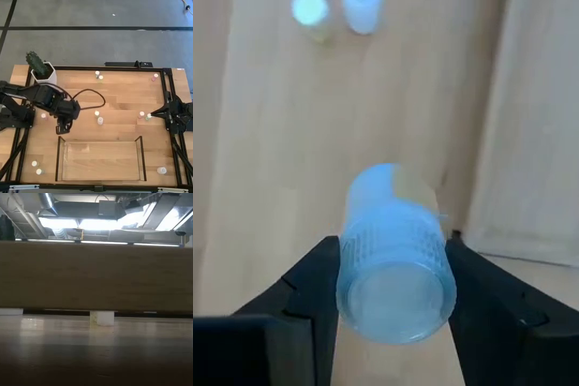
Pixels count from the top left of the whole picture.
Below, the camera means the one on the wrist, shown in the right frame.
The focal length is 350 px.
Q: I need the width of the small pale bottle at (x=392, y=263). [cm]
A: 2.8 cm
